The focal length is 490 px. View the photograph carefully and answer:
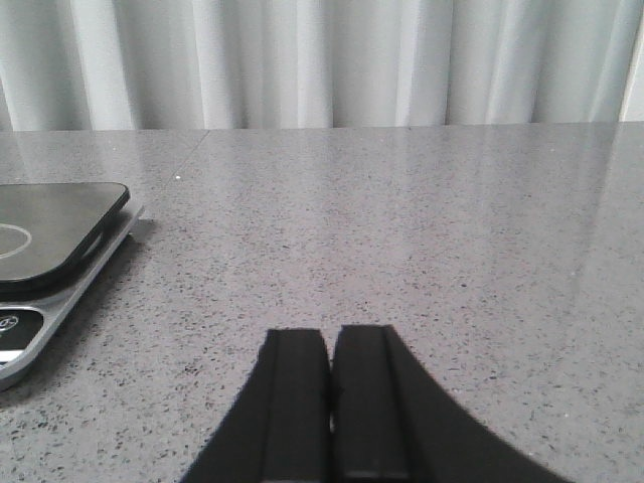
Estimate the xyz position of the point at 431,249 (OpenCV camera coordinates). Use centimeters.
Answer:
(8.2, 1.4, 36.1)

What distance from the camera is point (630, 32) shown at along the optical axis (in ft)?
2.157

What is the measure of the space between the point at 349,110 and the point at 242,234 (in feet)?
1.290

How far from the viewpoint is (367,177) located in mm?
500

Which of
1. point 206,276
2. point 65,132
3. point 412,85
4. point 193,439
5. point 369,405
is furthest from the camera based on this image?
point 412,85

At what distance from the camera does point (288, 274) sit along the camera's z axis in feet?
1.086

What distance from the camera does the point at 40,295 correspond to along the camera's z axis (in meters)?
0.265

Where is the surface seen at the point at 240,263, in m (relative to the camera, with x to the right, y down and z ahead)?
(-0.054, 0.023, 0.346)

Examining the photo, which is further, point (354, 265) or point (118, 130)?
point (118, 130)

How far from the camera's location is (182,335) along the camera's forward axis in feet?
0.899

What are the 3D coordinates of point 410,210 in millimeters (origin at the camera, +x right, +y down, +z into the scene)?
(78, -16, 423)

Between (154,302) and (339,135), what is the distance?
0.405m

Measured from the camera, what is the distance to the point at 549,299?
302 mm

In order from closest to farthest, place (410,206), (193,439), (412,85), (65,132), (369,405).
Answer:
(369,405) < (193,439) < (410,206) < (65,132) < (412,85)

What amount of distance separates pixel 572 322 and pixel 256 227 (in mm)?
230

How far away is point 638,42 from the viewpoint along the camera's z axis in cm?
66.2

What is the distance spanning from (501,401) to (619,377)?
0.210 feet

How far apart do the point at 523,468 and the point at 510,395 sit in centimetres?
18.7

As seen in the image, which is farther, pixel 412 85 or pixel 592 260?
pixel 412 85

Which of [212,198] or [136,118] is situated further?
[136,118]

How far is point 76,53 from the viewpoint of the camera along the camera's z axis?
0.682 metres

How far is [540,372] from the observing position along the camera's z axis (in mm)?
245
